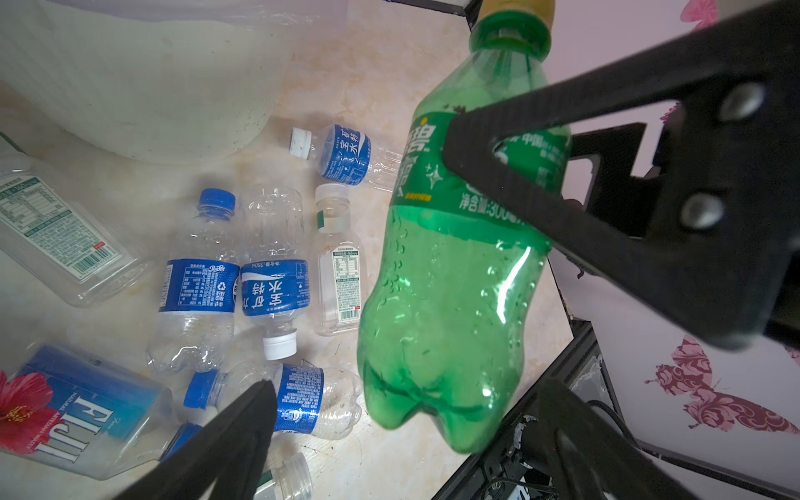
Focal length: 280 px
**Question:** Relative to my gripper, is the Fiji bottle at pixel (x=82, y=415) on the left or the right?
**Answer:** left

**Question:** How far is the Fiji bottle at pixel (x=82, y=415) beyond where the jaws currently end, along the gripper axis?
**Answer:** 6.3 centimeters

